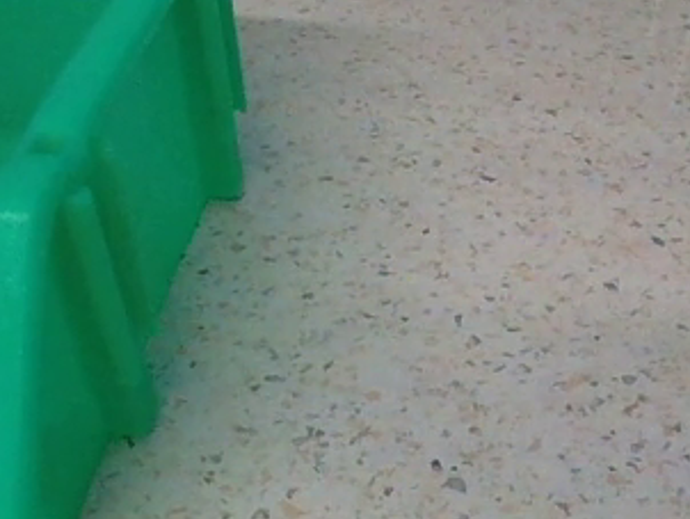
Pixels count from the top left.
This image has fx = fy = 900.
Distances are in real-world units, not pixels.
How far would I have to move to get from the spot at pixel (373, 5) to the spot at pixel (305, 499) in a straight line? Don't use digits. Nine inches.
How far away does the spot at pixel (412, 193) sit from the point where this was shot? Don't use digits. Eleven inches.
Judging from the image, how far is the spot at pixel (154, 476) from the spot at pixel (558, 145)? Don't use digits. Seven inches.
